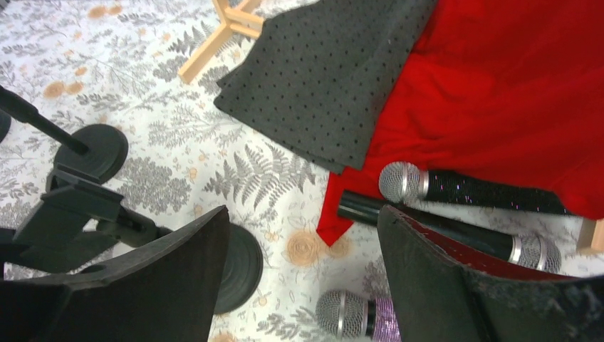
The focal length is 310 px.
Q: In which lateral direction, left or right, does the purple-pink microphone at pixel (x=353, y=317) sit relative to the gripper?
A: right
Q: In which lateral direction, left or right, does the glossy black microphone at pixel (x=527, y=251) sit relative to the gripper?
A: right
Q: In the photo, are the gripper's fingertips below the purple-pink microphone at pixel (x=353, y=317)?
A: no
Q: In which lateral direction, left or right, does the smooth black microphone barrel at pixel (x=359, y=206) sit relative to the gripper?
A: right
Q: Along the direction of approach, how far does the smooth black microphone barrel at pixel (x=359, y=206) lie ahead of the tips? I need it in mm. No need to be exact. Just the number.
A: 116
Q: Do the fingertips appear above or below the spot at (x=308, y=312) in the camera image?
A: above
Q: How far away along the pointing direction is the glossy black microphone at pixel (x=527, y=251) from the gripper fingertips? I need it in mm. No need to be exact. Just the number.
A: 55
